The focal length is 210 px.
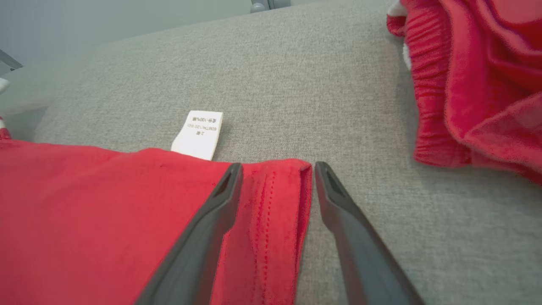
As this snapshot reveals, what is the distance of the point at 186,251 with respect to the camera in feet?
0.204

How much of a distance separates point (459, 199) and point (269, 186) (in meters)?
0.083

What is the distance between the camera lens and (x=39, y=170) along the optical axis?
0.148 meters

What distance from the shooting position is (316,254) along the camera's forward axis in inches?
3.53

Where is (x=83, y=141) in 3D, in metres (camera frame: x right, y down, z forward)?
(-0.150, -0.008, 0.163)

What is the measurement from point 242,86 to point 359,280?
0.134 meters

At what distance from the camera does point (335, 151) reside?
0.362 ft

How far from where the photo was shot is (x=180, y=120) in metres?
0.148

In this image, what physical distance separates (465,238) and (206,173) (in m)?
0.123

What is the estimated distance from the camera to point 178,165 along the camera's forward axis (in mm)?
124

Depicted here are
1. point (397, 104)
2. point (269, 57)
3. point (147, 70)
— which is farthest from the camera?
point (147, 70)

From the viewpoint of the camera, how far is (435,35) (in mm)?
78

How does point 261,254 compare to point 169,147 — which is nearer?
point 261,254

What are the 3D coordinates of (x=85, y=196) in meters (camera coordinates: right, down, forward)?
(-0.117, 0.029, 0.129)

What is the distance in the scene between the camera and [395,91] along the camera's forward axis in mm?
121

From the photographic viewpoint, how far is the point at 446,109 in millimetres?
66

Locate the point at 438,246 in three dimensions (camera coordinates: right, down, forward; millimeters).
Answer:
(67, 38, 81)

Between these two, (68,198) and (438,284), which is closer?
(438,284)

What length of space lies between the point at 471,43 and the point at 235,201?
10.0 cm

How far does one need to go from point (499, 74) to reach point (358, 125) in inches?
2.38

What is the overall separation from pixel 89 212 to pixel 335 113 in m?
0.159

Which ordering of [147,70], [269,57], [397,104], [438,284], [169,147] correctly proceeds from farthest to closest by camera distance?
[147,70], [269,57], [169,147], [397,104], [438,284]

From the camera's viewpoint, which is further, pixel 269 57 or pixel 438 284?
pixel 269 57
